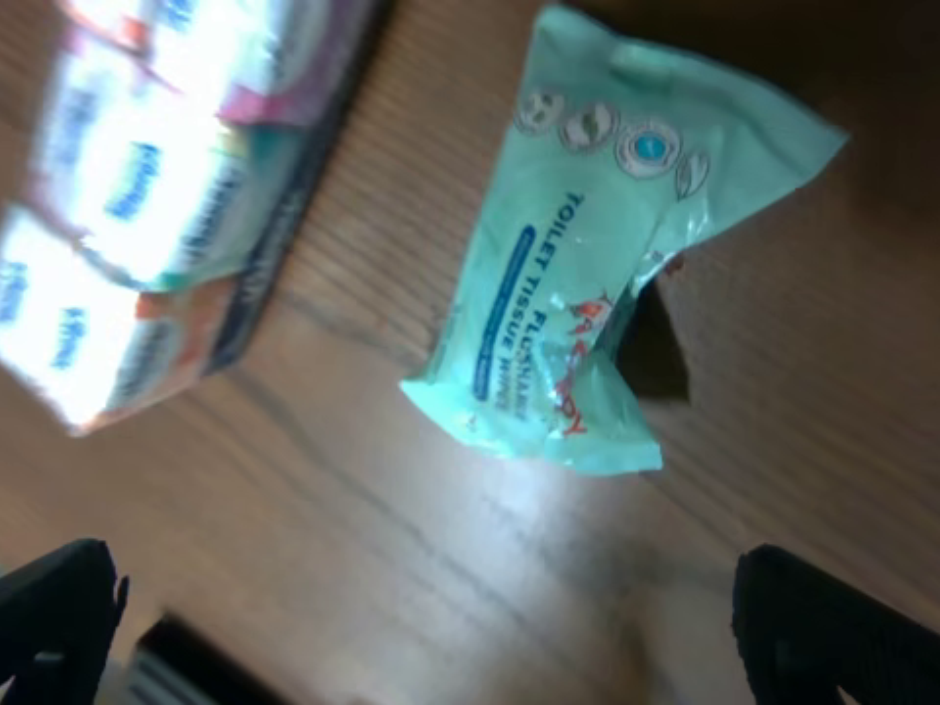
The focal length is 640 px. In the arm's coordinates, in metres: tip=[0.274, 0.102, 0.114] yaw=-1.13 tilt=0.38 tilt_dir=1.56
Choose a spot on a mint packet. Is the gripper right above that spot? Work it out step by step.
Mint packet: pixel (660, 145)
Going straight down, the gripper lands at: (520, 403)
Offset right in the image ≈ 0.028 m
Offset up in the image ≈ 0.063 m
Image right, in the arm's axes = (cos(yaw), sin(yaw)) = (cos(-1.13), sin(-1.13)) = (0.427, -0.904)
Image up, in the arm's axes = (-sin(yaw), cos(yaw)) = (0.904, 0.427)
Move = offset right × image right + offset up × image up = 0.028 × (0.427, -0.904) + 0.063 × (0.904, 0.427) = (0.069, 0.002) m
Goal = tip + move = (0.274, 0.102) + (0.069, 0.002) = (0.343, 0.104) m
Length of the move = √(0.069² + 0.002²) = 0.069 m
Lined up (within 0.02 m)? 0.069 ≥ 0.02, so no
